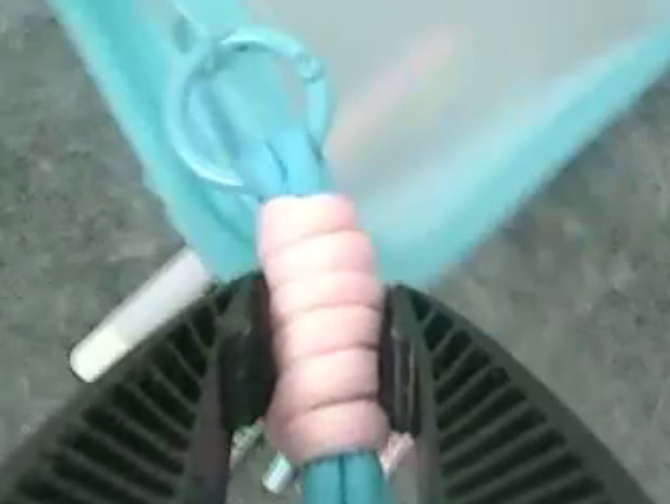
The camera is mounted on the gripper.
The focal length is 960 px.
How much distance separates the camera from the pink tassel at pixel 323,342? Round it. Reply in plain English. Around 13 centimetres.
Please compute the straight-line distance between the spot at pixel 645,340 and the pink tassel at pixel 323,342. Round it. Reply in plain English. My estimate is 19 centimetres.
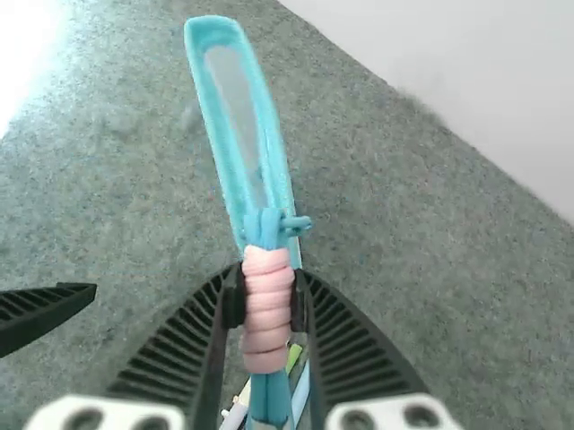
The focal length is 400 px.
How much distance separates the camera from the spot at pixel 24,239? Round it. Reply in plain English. Around 33 centimetres.
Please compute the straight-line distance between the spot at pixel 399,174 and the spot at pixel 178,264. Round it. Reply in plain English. My estimate is 23 centimetres.
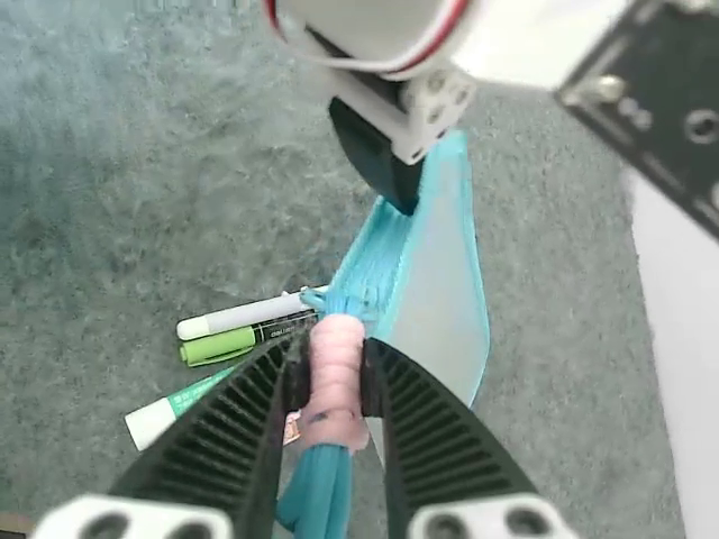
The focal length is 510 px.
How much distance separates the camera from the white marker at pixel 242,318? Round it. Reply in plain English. Around 29 centimetres.
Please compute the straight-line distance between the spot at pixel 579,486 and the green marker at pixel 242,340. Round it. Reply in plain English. My estimate is 31 centimetres.
